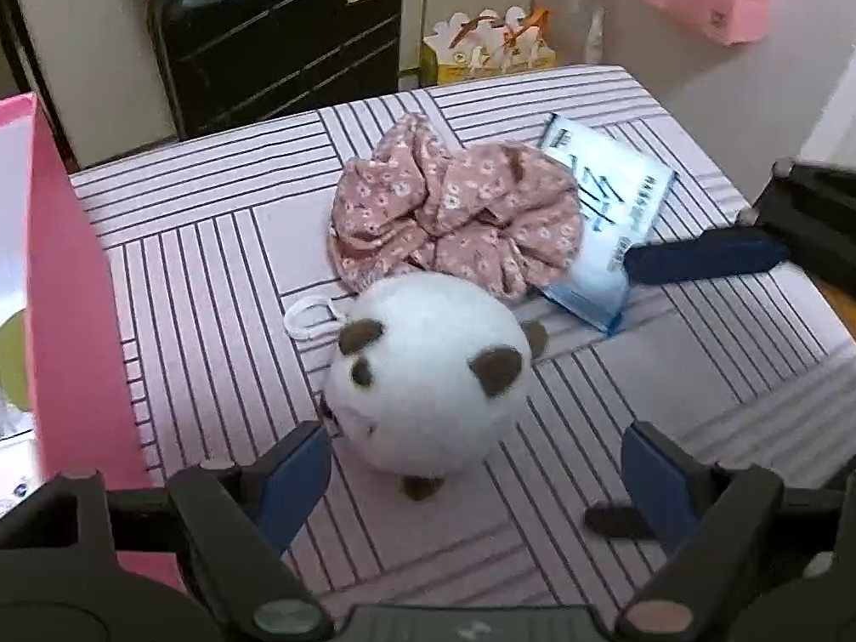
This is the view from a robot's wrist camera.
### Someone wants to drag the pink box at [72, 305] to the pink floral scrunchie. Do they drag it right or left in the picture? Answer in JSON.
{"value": "right"}

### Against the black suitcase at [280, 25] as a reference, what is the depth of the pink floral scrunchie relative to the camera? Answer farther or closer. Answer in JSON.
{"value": "closer"}

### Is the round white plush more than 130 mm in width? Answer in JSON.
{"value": false}

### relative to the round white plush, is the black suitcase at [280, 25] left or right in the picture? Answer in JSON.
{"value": "left"}

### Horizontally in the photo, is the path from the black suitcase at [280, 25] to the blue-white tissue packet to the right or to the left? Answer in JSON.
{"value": "right"}

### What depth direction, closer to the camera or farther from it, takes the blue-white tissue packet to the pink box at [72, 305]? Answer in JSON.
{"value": "closer"}

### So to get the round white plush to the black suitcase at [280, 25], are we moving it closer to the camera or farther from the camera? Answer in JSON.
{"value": "farther"}

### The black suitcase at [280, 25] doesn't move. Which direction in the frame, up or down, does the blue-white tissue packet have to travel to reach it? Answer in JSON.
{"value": "up"}

